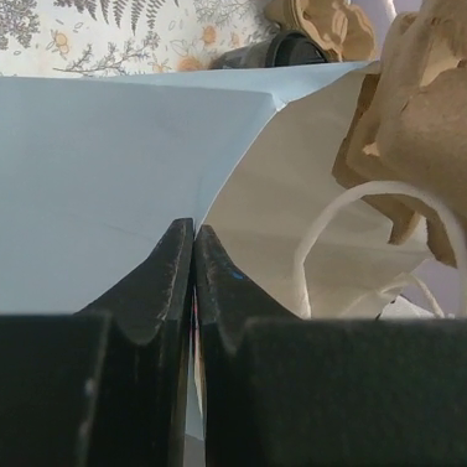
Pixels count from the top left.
- How much more must the gripper move forward for its fingers to be level with the lid?
- Around 30.3 cm.
- For alignment with the lid, would you move the gripper left or right?
- Right.
